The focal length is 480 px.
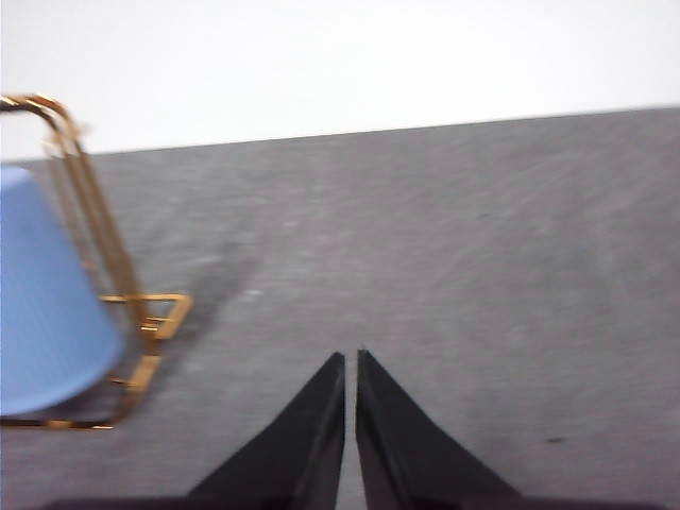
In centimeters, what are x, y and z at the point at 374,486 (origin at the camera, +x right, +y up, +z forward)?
(0.5, -4.6, 9.5)

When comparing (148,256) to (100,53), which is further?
(100,53)

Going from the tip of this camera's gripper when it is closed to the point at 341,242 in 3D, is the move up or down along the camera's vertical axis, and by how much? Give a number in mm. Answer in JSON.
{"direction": "up", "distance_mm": 39}

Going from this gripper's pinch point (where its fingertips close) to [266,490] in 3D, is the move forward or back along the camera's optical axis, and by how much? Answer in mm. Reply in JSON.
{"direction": "back", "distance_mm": 56}

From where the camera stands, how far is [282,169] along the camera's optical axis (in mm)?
605

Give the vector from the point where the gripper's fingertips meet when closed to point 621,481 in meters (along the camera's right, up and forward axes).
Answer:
(0.122, -0.073, 0.093)

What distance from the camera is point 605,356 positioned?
0.919ft

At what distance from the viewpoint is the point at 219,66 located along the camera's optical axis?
66.3 cm

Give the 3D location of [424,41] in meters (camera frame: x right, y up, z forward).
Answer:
(0.098, 0.275, 0.624)

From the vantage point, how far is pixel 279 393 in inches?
11.27

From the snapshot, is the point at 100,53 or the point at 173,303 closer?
the point at 173,303

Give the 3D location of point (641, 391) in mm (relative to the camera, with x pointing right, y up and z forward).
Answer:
(156, -74, 256)

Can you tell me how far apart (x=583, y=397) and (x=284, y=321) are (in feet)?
0.64

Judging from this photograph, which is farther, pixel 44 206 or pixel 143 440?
pixel 143 440

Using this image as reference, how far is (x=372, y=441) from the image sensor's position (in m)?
0.09

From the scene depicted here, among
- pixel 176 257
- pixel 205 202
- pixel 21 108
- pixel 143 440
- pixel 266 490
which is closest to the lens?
pixel 266 490

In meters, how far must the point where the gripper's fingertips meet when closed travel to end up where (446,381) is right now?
0.17

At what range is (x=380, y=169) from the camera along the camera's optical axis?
0.57m

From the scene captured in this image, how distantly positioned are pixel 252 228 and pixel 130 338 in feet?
0.53

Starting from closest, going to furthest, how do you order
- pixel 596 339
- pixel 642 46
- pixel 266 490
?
pixel 266 490
pixel 596 339
pixel 642 46

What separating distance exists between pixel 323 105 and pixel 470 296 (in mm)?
432

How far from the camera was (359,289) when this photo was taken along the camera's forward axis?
14.36 inches

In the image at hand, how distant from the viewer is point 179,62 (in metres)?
0.67

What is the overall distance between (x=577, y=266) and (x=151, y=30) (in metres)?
0.61

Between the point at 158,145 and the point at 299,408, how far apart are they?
2.369 ft

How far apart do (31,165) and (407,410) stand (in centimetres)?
83.5

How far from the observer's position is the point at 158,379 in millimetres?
310
